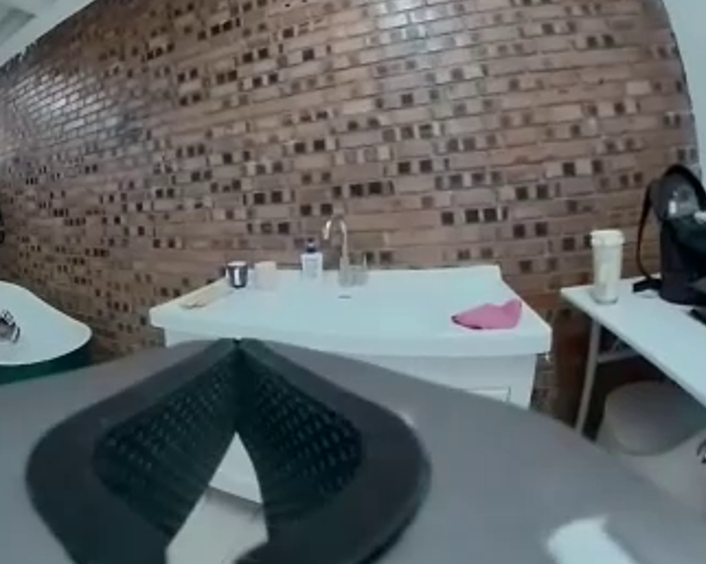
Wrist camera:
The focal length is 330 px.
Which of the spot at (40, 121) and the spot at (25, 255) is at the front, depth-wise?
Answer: the spot at (40, 121)
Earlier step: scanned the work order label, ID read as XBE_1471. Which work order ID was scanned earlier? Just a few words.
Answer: Work order XBE_1471
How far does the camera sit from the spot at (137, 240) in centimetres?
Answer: 139.4 cm
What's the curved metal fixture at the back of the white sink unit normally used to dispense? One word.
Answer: Water
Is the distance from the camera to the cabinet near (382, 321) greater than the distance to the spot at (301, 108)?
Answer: no
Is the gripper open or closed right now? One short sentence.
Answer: The gripper is closed, with its fingertips touching.
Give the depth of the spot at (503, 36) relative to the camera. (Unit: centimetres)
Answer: 97.3 cm
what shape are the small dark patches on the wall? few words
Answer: Small squares
